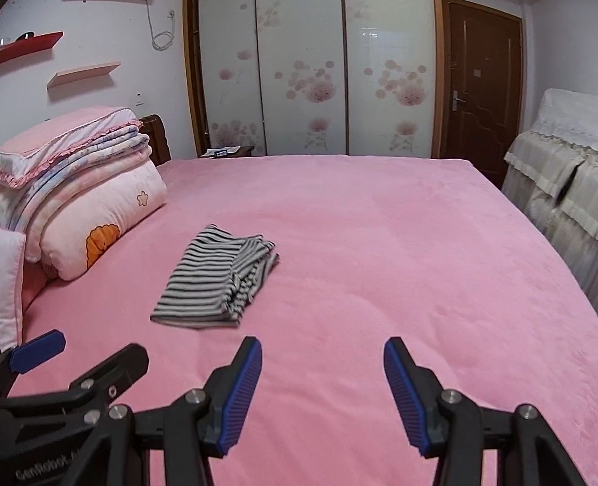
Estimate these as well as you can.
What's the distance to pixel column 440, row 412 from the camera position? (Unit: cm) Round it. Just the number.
7
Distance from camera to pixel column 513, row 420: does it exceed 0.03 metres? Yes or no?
yes
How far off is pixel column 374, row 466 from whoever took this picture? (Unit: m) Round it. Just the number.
0.25
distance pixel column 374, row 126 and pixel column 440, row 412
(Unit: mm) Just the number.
2201
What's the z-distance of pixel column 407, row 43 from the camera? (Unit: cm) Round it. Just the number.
155
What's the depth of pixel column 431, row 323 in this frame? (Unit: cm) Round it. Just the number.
44
